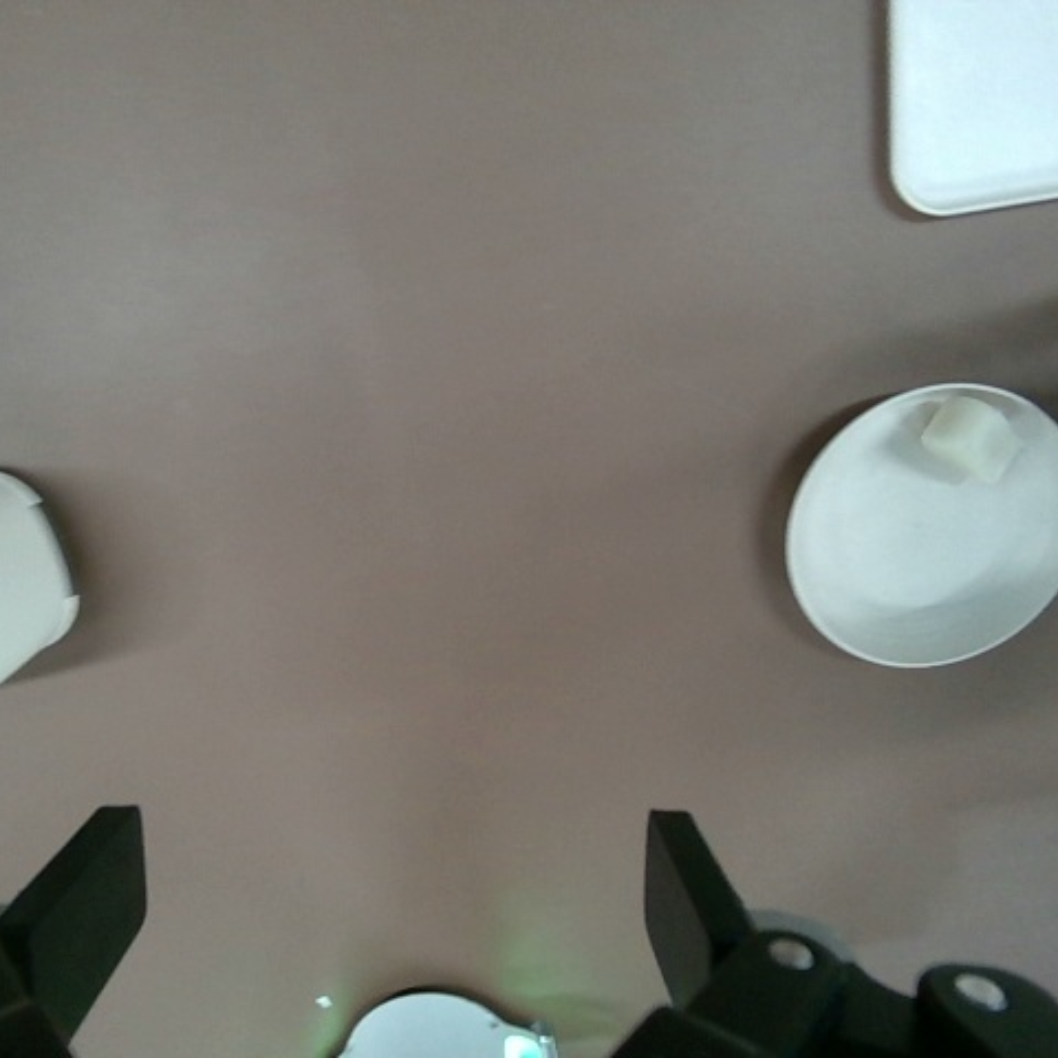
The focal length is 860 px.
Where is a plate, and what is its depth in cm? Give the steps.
Location: (922, 563)
Edge pixels: (826, 637), (1046, 417)
Size in pixels = sqrt((1046 - 826)**2 + (637 - 417)**2) = 311 px
True size ~ 20.0 cm
Distance = focal length * true size / size in pixels = 860 * 20.0 / 311 = 55.3 cm
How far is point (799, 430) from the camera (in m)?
0.58
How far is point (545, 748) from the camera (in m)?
0.65
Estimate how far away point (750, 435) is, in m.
0.58
